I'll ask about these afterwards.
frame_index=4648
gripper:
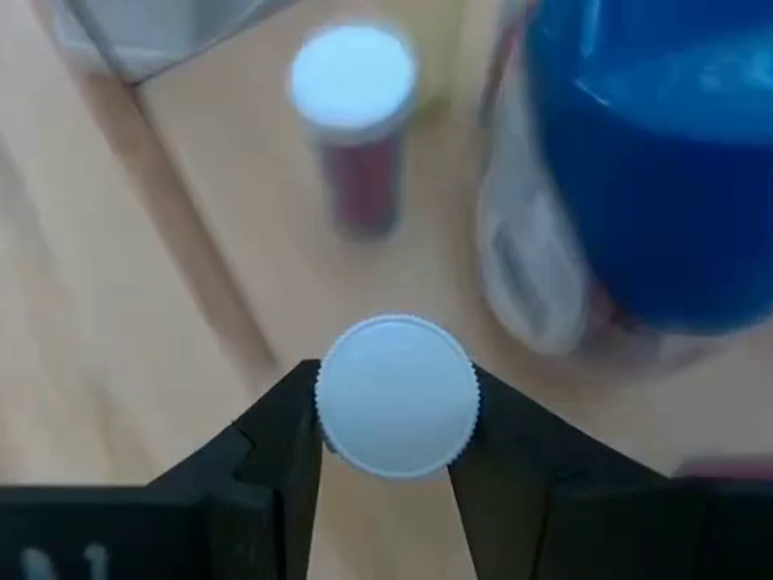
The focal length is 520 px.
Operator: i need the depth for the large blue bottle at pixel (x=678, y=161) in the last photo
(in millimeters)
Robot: Around 68 millimetres.
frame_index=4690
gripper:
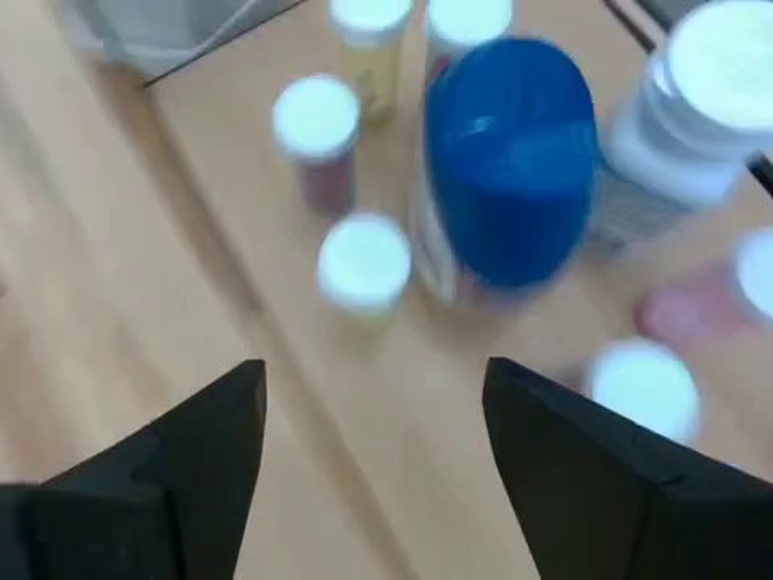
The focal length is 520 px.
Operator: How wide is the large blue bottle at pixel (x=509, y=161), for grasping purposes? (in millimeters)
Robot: About 39 millimetres, judging by the image.
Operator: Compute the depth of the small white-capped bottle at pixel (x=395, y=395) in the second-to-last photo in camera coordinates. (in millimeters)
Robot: I'd say 80 millimetres.
